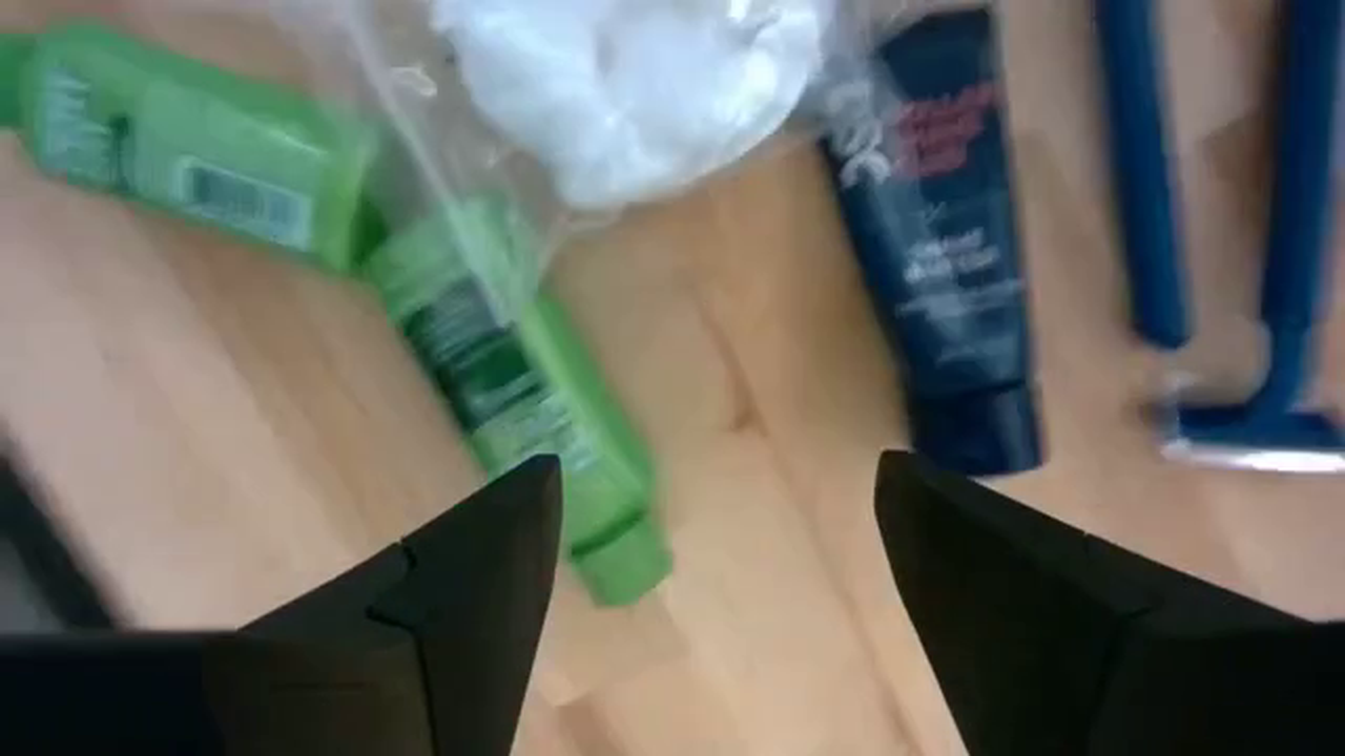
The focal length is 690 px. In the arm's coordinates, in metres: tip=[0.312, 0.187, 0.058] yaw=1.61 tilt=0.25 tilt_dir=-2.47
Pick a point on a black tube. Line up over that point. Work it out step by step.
Black tube: at (948, 232)
Spot straight below the gripper: (749, 409)
Offset right in the picture ~ 0.043 m
Offset up in the picture ~ 0.042 m
Picture right, in the arm's axes = (cos(yaw), sin(yaw)) = (cos(1.61), sin(1.61)) = (-0.039, 0.999)
Picture up, in the arm's axes = (-sin(yaw), cos(yaw)) = (-0.999, -0.039)
Move = offset right * picture right + offset up * picture up = 0.043 * (-0.039, 0.999) + 0.042 * (-0.999, -0.039) = (-0.044, 0.041) m
New position = tip + move = (0.312, 0.187) + (-0.044, 0.041) = (0.268, 0.228) m
Length of the move = sqrt((-0.044)**2 + 0.041**2) = 0.060 m
Lined up to begin with (within 0.02 m)? 0.060 >= 0.02, so no
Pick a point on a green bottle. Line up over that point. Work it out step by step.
Green bottle: at (515, 400)
Spot straight below the gripper: (749, 409)
Offset right in the picture ~ -0.049 m
Offset up in the picture ~ 0.007 m
Picture right, in the arm's axes = (cos(yaw), sin(yaw)) = (cos(1.61), sin(1.61)) = (-0.039, 0.999)
Picture up, in the arm's axes = (-sin(yaw), cos(yaw)) = (-0.999, -0.039)
Move = offset right * picture right + offset up * picture up = -0.049 * (-0.039, 0.999) + 0.007 * (-0.999, -0.039) = (-0.005, -0.049) m
New position = tip + move = (0.312, 0.187) + (-0.005, -0.049) = (0.307, 0.138) m
Length of the move = sqrt((-0.005)**2 + (-0.049)**2) = 0.049 m
Lined up to begin with (within 0.02 m)? 0.049 >= 0.02, so no
